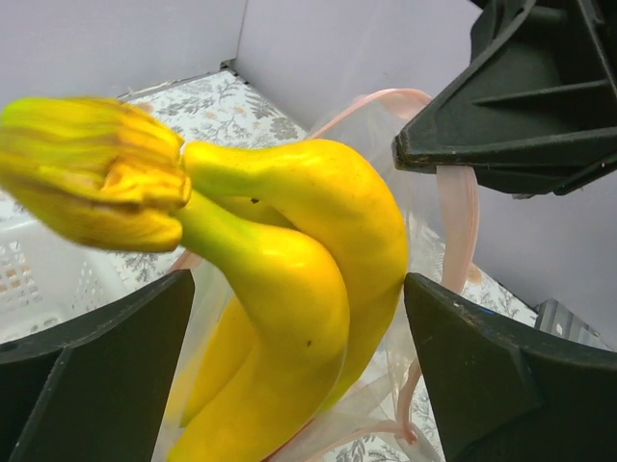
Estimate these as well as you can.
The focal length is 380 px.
the banana at 285,279 side-to-side offset (metres):
0.003 left
